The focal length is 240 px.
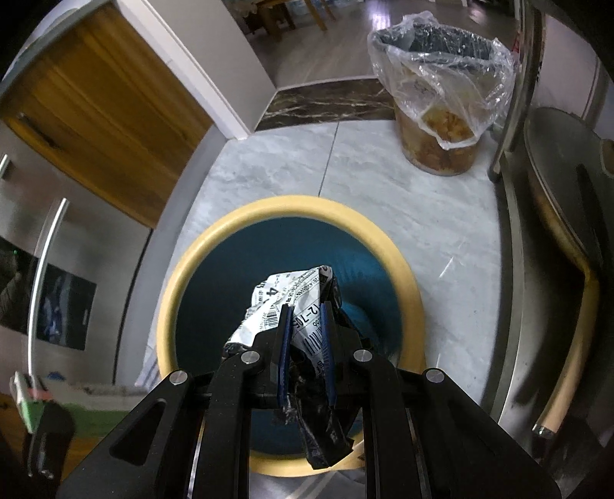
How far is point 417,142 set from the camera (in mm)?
404

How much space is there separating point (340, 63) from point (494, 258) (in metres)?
0.974

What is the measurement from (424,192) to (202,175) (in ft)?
2.224

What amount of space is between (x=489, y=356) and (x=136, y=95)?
101.2 centimetres

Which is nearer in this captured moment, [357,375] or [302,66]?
[357,375]

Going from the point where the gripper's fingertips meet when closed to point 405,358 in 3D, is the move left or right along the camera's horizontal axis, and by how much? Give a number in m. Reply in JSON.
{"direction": "right", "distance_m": 0.067}

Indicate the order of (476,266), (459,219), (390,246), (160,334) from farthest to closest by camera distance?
(459,219) → (476,266) → (160,334) → (390,246)

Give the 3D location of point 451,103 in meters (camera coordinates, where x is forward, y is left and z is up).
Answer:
(0.247, -0.214, 0.222)

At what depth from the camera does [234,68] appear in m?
0.583

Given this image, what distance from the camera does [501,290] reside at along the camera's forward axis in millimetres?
331

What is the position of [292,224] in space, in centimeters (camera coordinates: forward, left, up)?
(24.2, 1.5, 3.0)

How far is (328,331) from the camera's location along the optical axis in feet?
0.291

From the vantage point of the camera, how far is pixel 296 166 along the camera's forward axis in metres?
0.607

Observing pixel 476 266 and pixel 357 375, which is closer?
pixel 357 375

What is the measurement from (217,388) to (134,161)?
667 mm

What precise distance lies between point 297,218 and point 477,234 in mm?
382

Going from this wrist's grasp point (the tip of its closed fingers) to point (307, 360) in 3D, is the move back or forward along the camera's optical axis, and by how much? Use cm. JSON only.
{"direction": "back", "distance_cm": 2.4}

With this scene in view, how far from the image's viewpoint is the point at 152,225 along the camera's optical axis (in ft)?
1.875

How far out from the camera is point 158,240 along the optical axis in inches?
23.69

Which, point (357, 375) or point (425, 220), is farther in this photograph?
point (425, 220)

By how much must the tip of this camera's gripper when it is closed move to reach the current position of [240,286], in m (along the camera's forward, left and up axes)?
(0.171, 0.089, -0.006)

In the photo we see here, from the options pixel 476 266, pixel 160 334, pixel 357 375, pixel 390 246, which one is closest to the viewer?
pixel 357 375

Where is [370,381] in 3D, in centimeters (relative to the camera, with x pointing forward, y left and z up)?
(6.4, -1.9, -3.9)

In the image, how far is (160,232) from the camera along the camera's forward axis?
605 millimetres

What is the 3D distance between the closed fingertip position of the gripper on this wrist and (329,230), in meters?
0.115

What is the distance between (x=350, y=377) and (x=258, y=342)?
0.127 feet

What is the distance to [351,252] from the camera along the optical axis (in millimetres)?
230
